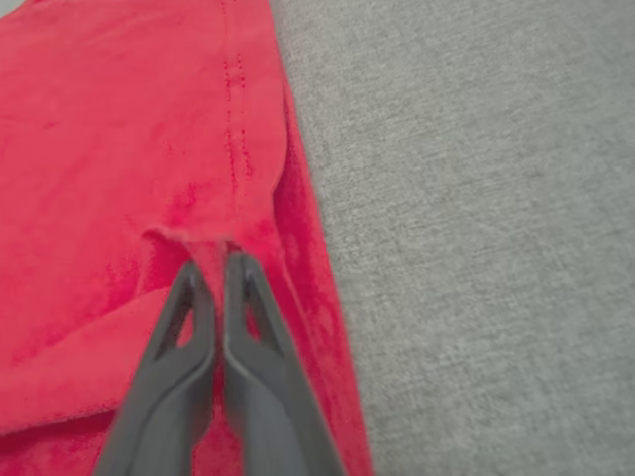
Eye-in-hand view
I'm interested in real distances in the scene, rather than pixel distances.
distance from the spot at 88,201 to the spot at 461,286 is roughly 4.1 inches
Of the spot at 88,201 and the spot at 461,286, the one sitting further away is the spot at 88,201.
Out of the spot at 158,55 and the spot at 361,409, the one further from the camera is the spot at 158,55.
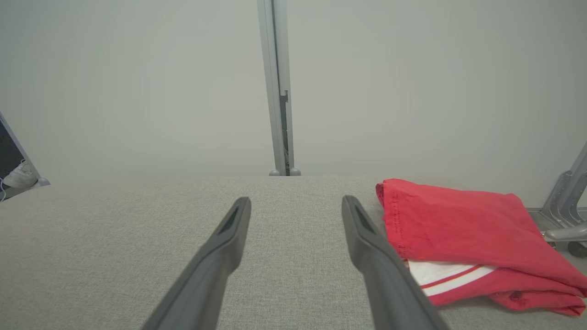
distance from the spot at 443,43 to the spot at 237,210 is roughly 30.0 inches
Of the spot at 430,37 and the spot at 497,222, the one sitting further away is the spot at 430,37.
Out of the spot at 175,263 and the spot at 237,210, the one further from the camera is the spot at 175,263.
